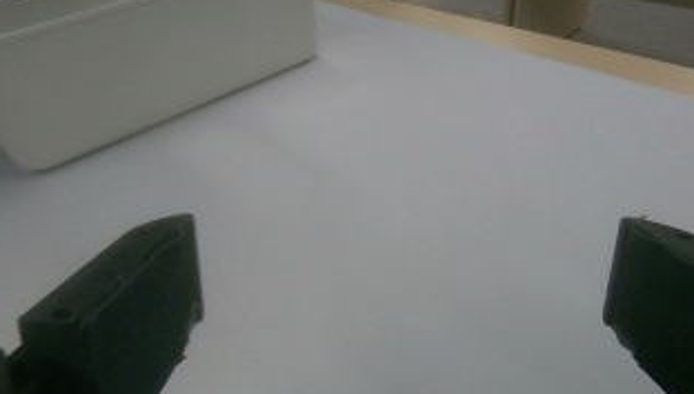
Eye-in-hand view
Operator: Is it the bin located at (141, 47) or the point at (145, 368) that's farther from the camera?
Robot: Looks like the bin located at (141, 47).
Operator: What's the straight distance from the bin located at (141, 47) over to the point at (494, 36)?
Robot: Straight line: 13.8 in.
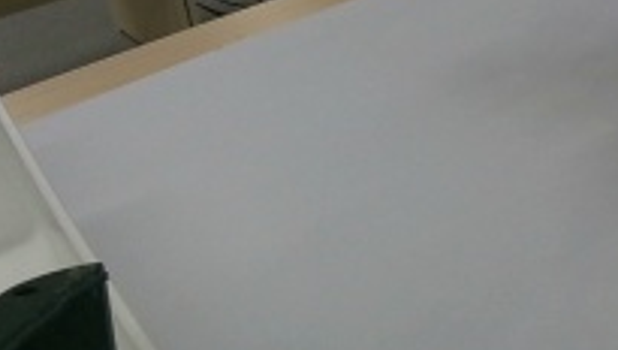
Operator: Is it the point at (116, 61) or the point at (544, 37) that's farther from the camera?
Robot: Looks like the point at (116, 61).
Operator: What's the straight distance from the point at (510, 37) over to the point at (28, 67)?
Robot: Straight line: 78.6 in.
